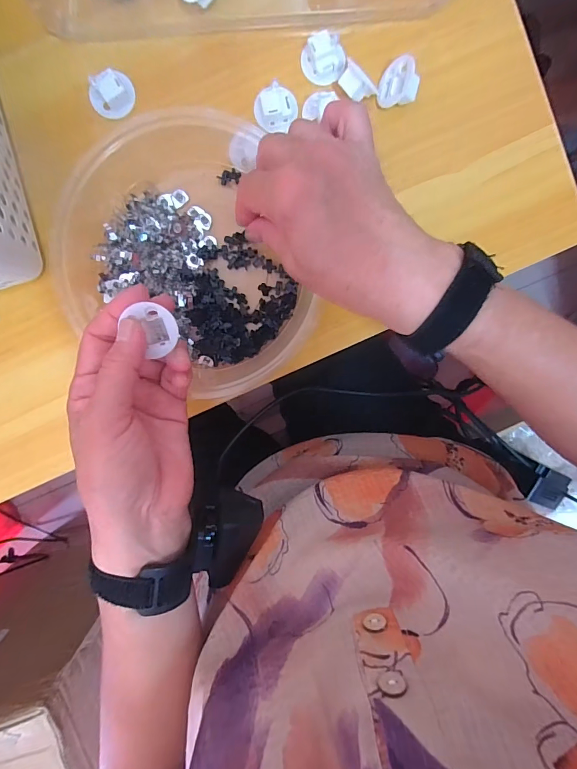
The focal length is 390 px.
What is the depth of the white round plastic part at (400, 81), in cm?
28.7
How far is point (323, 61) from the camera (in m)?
0.279
